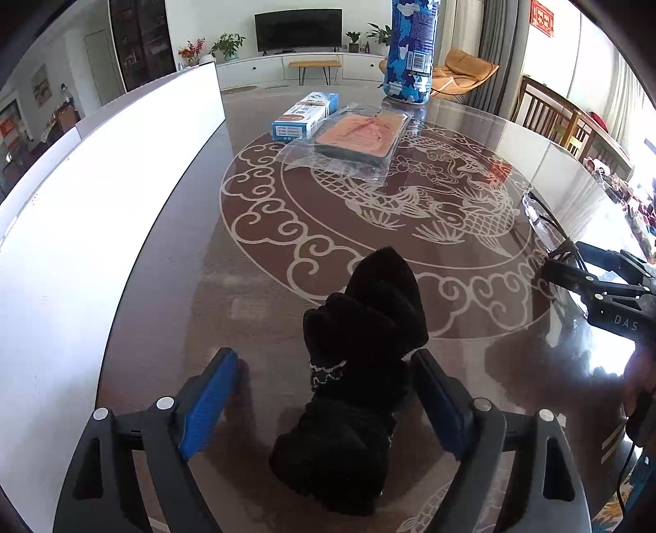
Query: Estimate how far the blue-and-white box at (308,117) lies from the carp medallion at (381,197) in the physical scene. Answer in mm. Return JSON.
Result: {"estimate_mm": 141}
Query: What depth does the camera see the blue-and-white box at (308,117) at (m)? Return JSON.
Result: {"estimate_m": 0.239}
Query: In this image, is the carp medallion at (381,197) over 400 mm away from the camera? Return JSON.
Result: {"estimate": false}
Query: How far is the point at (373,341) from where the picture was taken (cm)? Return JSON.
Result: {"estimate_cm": 8.8}
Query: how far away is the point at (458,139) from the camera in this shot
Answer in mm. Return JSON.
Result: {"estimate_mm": 275}
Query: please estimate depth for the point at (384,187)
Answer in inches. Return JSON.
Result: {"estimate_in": 7.8}
